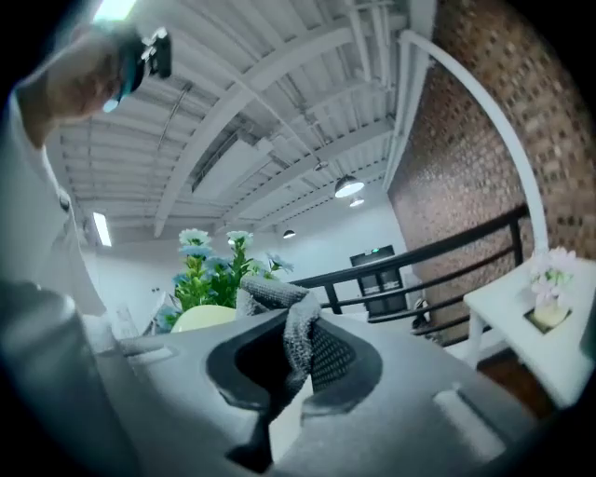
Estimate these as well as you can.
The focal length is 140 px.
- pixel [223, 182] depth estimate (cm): 206
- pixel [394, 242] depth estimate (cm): 502
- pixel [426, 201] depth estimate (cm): 203
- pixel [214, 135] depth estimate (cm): 122
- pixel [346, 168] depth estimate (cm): 364
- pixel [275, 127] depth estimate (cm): 161
